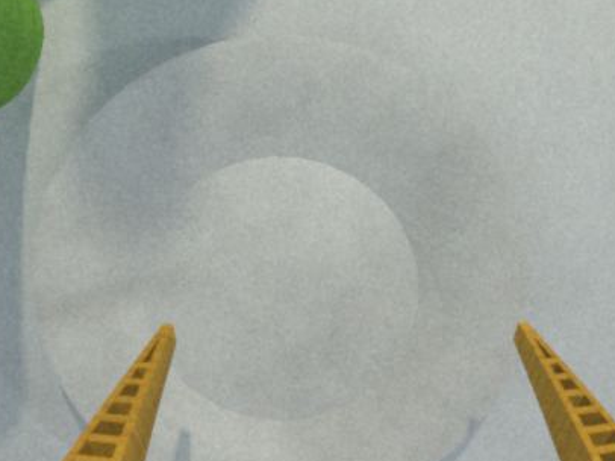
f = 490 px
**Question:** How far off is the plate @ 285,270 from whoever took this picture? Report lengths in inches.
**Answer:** About 6.9 in.

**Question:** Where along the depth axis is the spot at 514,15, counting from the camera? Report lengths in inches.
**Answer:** Close to 6.5 in.

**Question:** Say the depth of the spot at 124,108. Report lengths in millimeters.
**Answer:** Roughly 150 mm.

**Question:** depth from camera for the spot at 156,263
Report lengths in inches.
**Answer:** It's about 6.9 in away.

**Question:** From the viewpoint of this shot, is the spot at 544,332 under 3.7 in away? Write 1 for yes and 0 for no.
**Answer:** 0

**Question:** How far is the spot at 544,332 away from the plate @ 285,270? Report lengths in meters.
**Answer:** Somewhere around 0.114 m.

